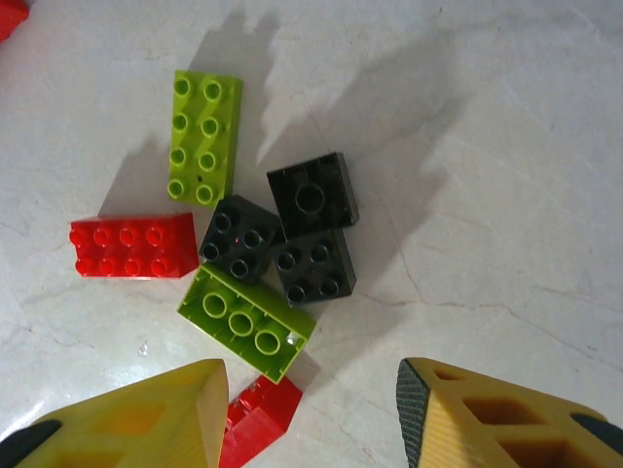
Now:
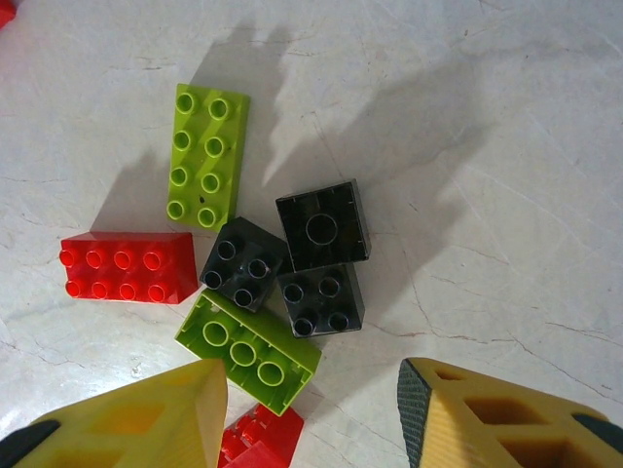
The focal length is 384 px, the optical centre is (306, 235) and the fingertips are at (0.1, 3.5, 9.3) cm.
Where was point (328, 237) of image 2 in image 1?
[316, 205]
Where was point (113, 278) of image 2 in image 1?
[119, 256]
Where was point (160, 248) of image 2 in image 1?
[161, 224]
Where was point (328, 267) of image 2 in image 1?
[317, 235]
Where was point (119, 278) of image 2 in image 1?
[124, 255]
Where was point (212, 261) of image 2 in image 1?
[210, 235]
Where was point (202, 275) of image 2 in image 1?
[201, 248]
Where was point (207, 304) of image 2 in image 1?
[206, 277]
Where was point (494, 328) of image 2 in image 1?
[481, 293]
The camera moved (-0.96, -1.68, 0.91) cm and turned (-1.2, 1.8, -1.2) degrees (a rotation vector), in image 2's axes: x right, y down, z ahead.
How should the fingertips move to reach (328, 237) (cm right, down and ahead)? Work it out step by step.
Same point in image 1: (316, 205)
Lens distortion: small
Without the rotation = (316, 205) rotated by (1.2, -1.8, 1.2) degrees = (305, 197)
Disparity in y = 197 − 237 = -40 px
Pixels from centre = 197 − 235 = -38 px
Depth = (focal length × move down − pixels from centre × move ahead) / disparity = (384 × (-1.68) − (-38) × 0.91) / (-40) = (-645.12 − (-34.58)) / (-40) = -610.54 / (-40) = 15.3 cm
Right of the camera = (x − centre x) × depth / focal length = (328 − 306) × 15.3 / 384 = 0.9 cm
Down from the camera = (y − centre y) × depth / focal length = (237 − 235) × 15.3 / 384 = 0.1 cm
From the fingertips = (right, down, depth) − fingertips = (0.9, 0.1, 15.3) − (0.1, 3.5, 9.3) = (0.8, -3.4, 6.0) cm
Between the fingers? no
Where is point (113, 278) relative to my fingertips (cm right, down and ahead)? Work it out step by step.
Same point in image 1: (119, 256)
Lens distortion: small
Without the rotation = (119, 256) rotated by (1.2, -1.8, 1.2) degrees = (104, 244)
Disparity in y = 244 − 278 = -34 px
Pixels from centre = 244 − 235 = 9 px
Depth = (focal length × move down − pixels from centre × move ahead) / disparity = (384 × (-1.68) − 9 × 0.91) / (-34) = (-645.12 − 8.19) / (-34) = -653.31 / (-34) = 19.2 cm
Right of the camera ≈ -9.8 cm
Down from the camera ≈ 2.2 cm
From the fingertips = (right, down, depth) − fingertips = (-9.8, 2.2, 19.2) − (0.1, 3.5, 9.3) = (-9.9, -1.3, 9.9) cm
Between the fingers? no
